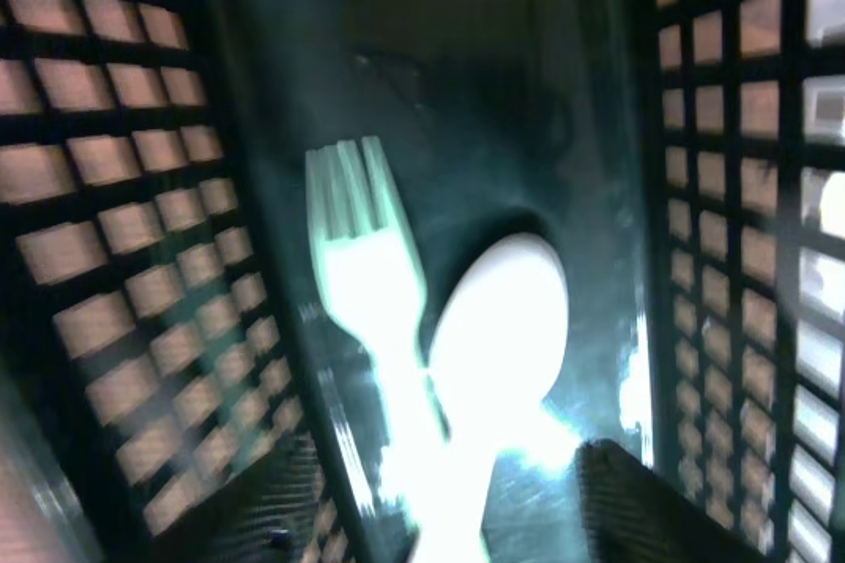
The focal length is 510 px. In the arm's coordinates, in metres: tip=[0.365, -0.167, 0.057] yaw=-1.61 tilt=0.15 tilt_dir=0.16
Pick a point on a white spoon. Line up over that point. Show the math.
White spoon: at (498, 341)
Where the gripper would land: (444, 346)
Error right in the picture ≈ 0.015 m
Error up in the picture ≈ 0.003 m
Picture right, in the arm's axes = (cos(yaw), sin(yaw)) = (cos(-1.61), sin(-1.61)) = (-0.039, -0.999)
Picture up, in the arm's axes = (-sin(yaw), cos(yaw)) = (0.999, -0.039)
Move = error right * picture right + error up * picture up = 0.015 * (-0.039, -0.999) + 0.003 * (0.999, -0.039) = (0.002, -0.015) m
Target = tip + move = (0.365, -0.167) + (0.002, -0.015) = (0.367, -0.182) m
Length of the move = sqrt(0.002^2 + (-0.015)^2) = 0.015 m
Lined up to begin with (within 0.02 m)? 0.015 < 0.02, so yes
